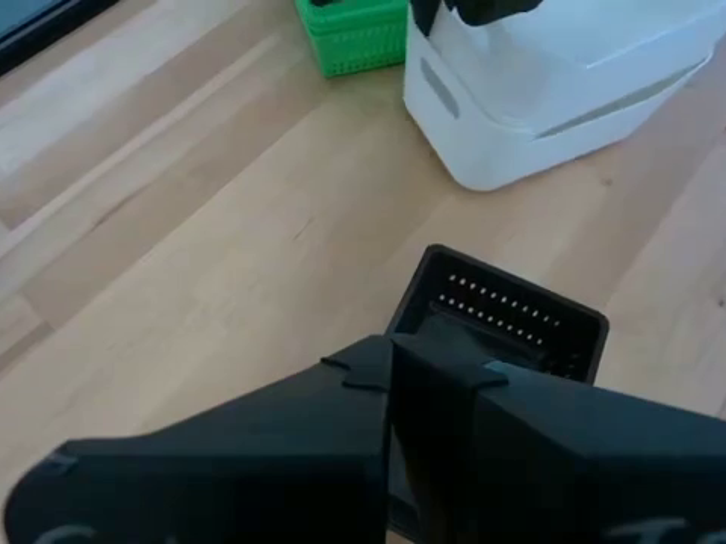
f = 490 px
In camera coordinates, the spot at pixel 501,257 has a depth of 40 centimetres.
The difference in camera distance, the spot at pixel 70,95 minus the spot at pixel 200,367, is 9 centimetres.
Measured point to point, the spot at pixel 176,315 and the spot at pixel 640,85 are 36 centimetres apart.
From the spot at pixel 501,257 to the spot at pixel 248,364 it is 22 centimetres.
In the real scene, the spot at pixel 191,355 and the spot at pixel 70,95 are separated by 28 centimetres, point to point.
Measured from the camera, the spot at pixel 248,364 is 35 centimetres away.
